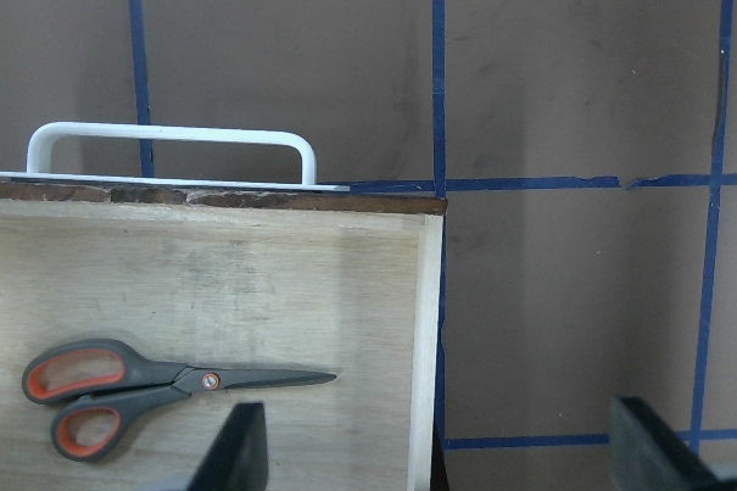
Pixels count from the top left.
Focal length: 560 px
Up/down (gripper camera) from the tool axis to the white bar handle: up
TCP approach offset of the scissors: 19.9 cm
remaining stroke from the gripper tips to the white bar handle: 17.5 cm
the white bar handle lateral side vs the fingertips: left
the scissors left-right relation to gripper: left
